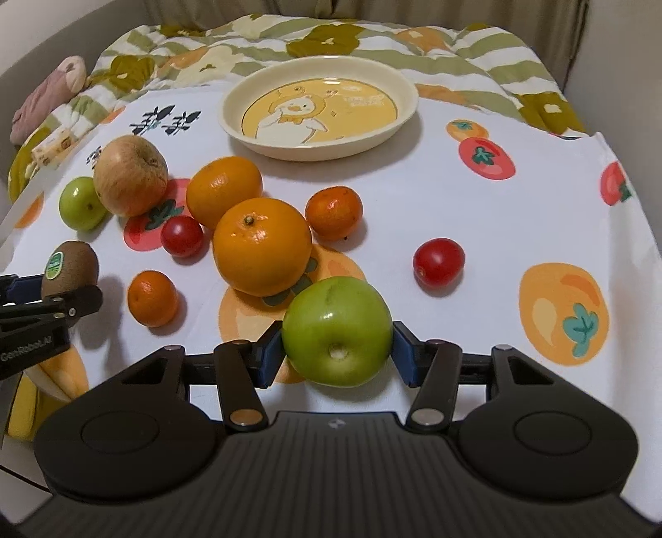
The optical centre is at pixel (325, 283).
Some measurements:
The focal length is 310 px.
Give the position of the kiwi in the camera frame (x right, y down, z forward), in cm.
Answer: (-17.2, 0.8, 14.8)
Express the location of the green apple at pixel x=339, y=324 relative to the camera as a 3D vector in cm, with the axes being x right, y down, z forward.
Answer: (0.2, 2.6, 11.2)
